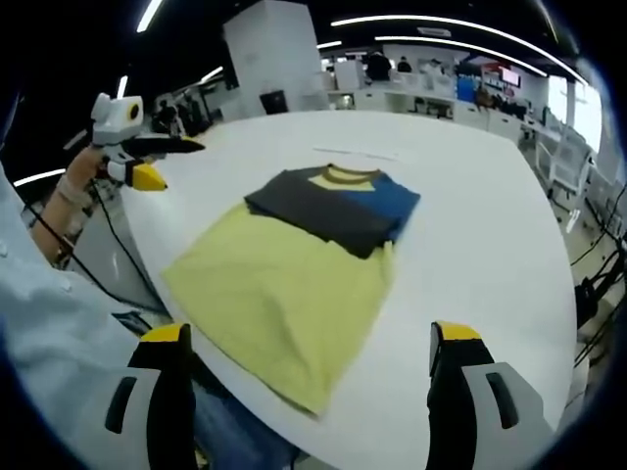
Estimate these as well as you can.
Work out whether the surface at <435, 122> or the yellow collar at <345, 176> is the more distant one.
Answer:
surface at <435, 122>
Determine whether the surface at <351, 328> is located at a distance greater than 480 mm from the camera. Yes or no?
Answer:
No.
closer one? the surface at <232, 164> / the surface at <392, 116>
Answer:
surface at <232, 164>
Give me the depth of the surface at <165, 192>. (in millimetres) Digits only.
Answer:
677
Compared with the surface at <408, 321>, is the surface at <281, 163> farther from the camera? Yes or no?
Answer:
Yes.
